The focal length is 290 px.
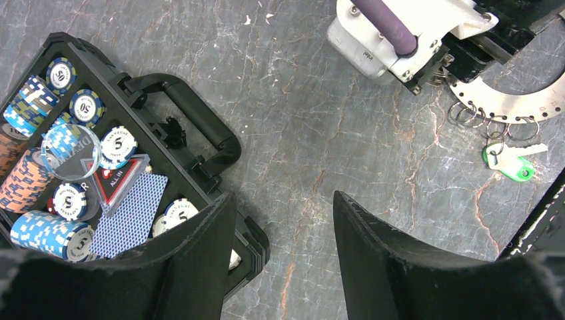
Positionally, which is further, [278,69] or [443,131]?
[278,69]

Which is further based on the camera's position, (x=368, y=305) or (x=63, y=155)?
(x=63, y=155)

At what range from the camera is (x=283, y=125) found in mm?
318

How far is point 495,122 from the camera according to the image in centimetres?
27.8

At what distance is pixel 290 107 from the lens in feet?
1.035

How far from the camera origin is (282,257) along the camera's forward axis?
32.2 centimetres

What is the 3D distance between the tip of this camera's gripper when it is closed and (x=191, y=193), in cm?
15.6

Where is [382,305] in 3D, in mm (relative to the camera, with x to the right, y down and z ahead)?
(24, 36, 72)

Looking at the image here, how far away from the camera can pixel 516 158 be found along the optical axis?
0.275 m

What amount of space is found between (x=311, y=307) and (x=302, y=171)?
15.1cm

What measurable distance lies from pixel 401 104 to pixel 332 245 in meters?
0.164

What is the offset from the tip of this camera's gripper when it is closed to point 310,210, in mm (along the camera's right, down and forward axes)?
(28, 35, 166)

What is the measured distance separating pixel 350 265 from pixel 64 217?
327mm

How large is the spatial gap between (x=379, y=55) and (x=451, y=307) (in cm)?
11.6

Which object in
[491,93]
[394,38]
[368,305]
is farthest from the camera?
[491,93]

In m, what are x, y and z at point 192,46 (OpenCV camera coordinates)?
(-0.110, -0.134, 0.335)

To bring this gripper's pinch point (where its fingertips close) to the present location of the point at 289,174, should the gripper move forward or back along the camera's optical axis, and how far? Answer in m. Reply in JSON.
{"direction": "forward", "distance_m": 0.169}

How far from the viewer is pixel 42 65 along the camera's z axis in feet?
1.020

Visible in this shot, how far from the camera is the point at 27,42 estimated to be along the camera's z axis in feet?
1.245

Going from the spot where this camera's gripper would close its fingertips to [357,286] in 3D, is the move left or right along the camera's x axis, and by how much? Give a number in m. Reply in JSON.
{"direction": "right", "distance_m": 0.026}

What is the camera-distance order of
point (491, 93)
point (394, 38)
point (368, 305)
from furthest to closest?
point (491, 93) > point (394, 38) > point (368, 305)

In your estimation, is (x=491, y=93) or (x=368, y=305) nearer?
(x=368, y=305)

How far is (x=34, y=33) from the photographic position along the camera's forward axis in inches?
14.85

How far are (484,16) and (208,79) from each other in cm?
26.7

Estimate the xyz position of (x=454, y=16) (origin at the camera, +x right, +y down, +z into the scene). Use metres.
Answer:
(0.075, -0.065, 0.128)

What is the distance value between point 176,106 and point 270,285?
0.230 meters

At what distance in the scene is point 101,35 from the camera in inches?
14.11
